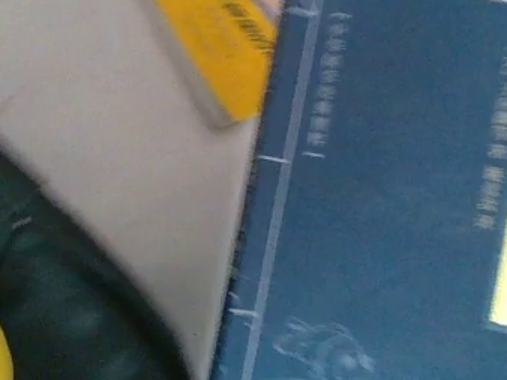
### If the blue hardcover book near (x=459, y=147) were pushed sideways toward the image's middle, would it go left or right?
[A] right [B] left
B

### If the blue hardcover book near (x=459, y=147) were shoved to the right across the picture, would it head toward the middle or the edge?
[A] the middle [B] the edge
B

